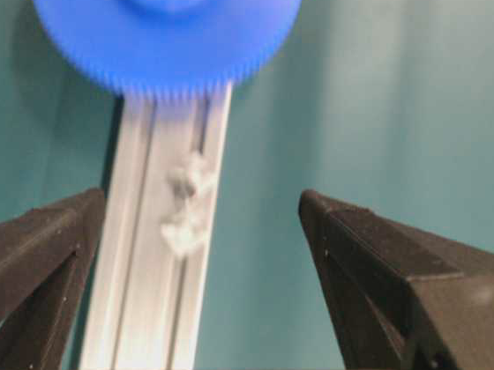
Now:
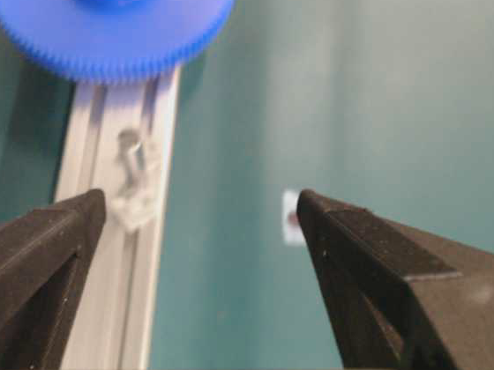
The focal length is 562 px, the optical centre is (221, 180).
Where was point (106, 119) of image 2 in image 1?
[156, 135]
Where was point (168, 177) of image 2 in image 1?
[217, 191]
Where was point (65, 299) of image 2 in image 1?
on the gripper
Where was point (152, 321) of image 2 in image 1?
[196, 341]
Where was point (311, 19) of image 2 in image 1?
[381, 10]
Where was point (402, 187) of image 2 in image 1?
[457, 213]
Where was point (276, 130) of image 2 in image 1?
[331, 143]
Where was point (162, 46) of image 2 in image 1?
[219, 66]
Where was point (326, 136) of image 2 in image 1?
[384, 153]
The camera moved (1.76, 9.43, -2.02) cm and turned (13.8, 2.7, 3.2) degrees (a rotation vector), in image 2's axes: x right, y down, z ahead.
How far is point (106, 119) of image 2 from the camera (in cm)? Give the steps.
Match in image 1: (156, 135)
Lens distortion: small
Without the rotation = (156, 135) rotated by (-13.8, -2.7, -3.2) degrees = (129, 276)
Disparity in y = 276 - 119 = 157 px
Pixels from centre = 276 - 180 = 96 px
Depth = (focal length · move down - pixels from centre · move ahead) / disparity = (562 · 9.43 - 96 · (-2.02)) / 157 = (5299.66 - (-193.92)) / 157 = 5493.58 / 157 = 35.0 cm
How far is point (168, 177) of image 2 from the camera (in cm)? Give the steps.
Match in image 1: (217, 191)
Lens distortion: small
Without the rotation = (217, 191) rotated by (-13.8, -2.7, -3.2) degrees = (194, 331)
Disparity in y = 331 - 177 = 154 px
Pixels from centre = 331 - 180 = 151 px
Depth = (focal length · move down - pixels from centre · move ahead) / disparity = (562 · 9.43 - 151 · (-2.02)) / 154 = (5299.66 - (-305.02)) / 154 = 5604.68 / 154 = 36.4 cm
